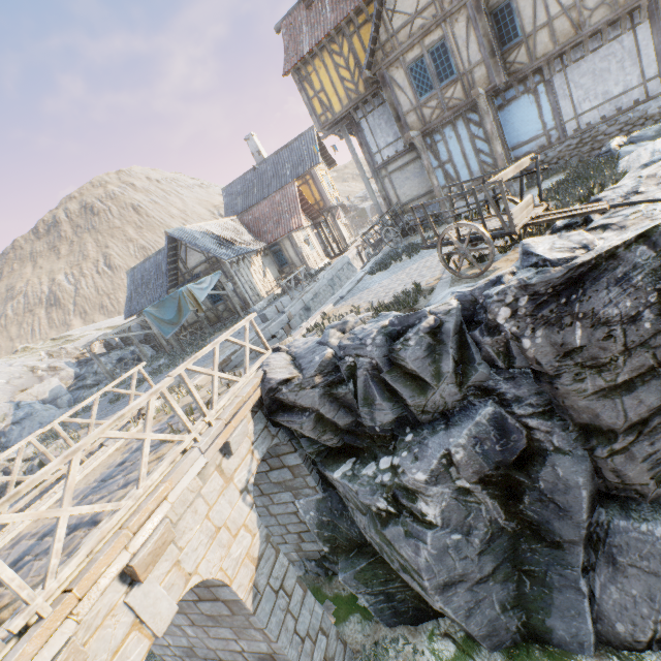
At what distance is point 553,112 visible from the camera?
43.1 ft

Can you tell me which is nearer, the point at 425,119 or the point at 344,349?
the point at 344,349

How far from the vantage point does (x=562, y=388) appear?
5.17 m

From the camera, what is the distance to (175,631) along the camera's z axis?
6746 millimetres

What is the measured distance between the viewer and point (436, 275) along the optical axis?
27.7ft

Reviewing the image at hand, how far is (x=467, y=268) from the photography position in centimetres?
773

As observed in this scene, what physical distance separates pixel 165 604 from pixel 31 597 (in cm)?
172

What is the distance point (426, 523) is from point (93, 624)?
5.08m

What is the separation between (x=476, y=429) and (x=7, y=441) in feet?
67.5

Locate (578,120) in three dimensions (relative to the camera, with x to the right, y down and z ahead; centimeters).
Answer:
(972, -822, 1293)

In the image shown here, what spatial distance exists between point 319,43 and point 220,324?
1548 cm

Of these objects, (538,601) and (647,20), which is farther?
(647,20)

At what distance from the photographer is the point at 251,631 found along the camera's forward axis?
585cm

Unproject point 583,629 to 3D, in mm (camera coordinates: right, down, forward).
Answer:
(4543, 5379, 5945)

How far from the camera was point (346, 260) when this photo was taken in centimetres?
2462

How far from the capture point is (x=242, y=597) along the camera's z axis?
5.48m

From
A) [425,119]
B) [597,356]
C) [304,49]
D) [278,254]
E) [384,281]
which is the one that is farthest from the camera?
[278,254]

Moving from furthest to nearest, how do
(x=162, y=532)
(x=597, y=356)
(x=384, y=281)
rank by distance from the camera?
(x=384, y=281), (x=597, y=356), (x=162, y=532)

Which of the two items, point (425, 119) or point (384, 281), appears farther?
point (425, 119)

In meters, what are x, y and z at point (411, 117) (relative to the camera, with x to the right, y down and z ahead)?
(3.44, -9.05, 14.03)

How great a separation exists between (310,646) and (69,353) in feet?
95.9

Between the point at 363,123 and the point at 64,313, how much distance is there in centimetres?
7919

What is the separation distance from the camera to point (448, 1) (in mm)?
11828
